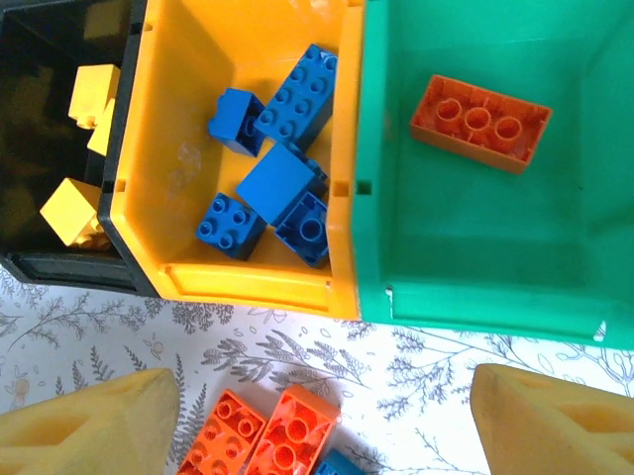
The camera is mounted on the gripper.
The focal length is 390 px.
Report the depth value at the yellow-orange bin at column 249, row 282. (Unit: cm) 20.5
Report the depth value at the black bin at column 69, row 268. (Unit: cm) 24.7
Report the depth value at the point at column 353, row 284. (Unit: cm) 17.9
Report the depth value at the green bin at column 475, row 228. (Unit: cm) 21.5
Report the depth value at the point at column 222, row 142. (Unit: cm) 24.7
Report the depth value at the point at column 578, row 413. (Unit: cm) 7.1
